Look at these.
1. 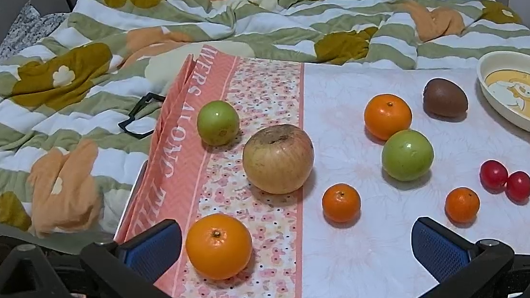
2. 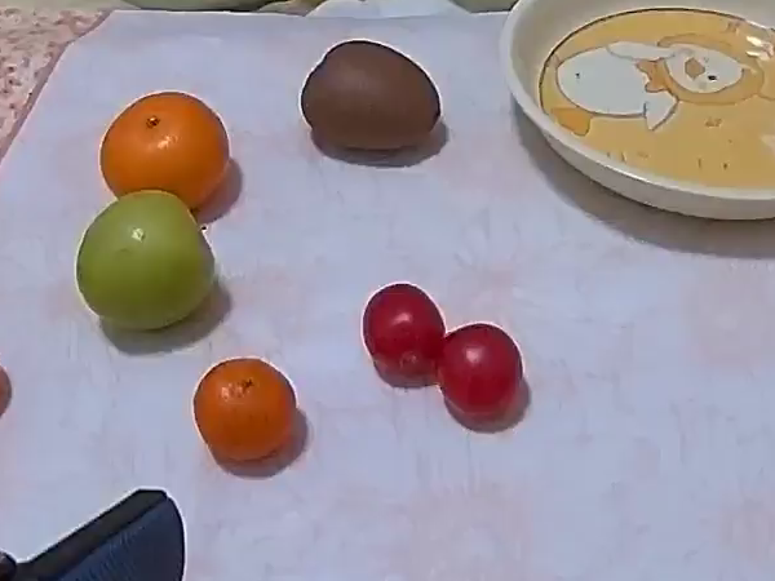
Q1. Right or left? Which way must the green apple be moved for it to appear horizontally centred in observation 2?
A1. right

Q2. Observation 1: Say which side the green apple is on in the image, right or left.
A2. right

